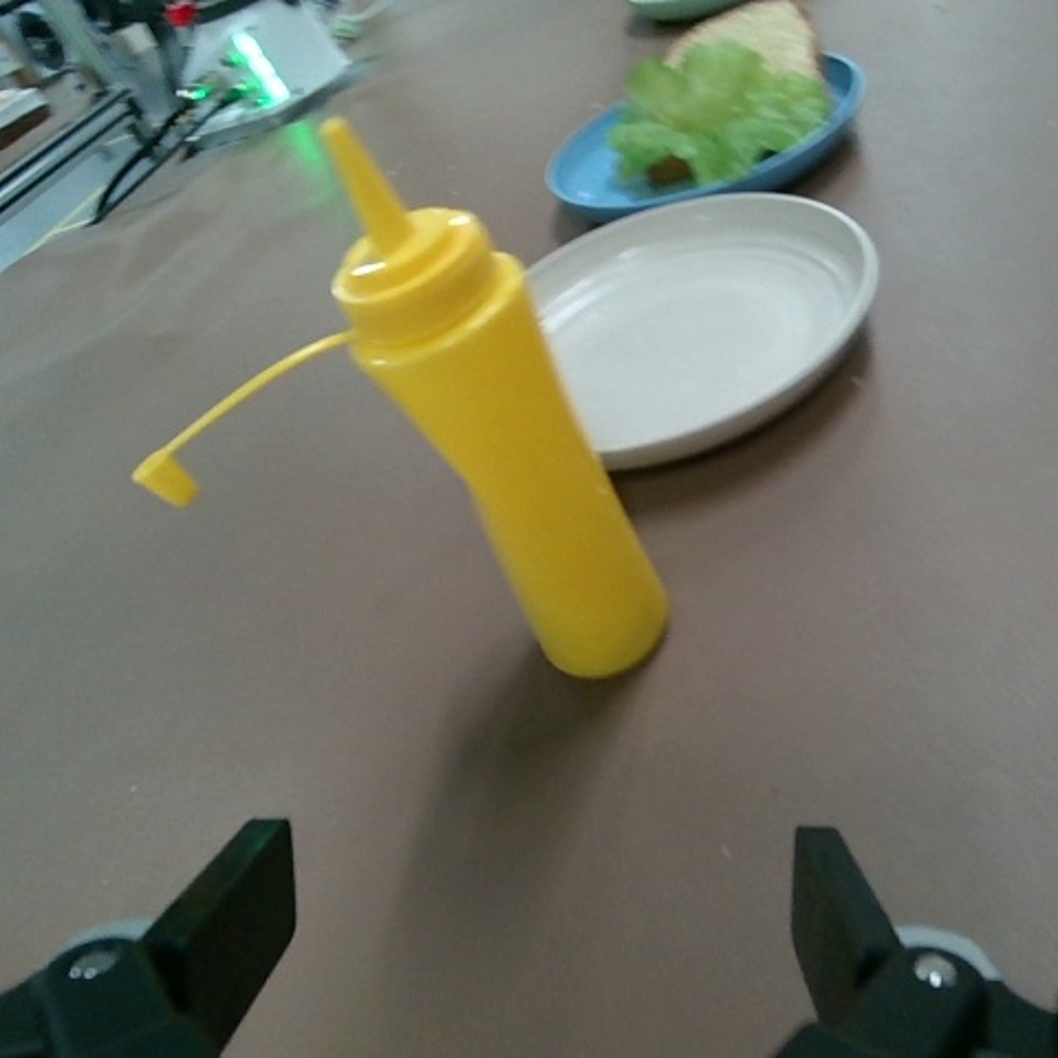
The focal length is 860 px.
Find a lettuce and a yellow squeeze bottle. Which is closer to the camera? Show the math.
Lettuce: pixel (717, 111), depth ≈ 50.2 cm
Yellow squeeze bottle: pixel (437, 307), depth ≈ 19.7 cm
Comparison: 19.7 < 50.2
Closer to the camera: yellow squeeze bottle
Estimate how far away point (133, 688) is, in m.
0.364
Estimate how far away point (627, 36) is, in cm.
79.5
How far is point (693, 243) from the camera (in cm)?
44.5
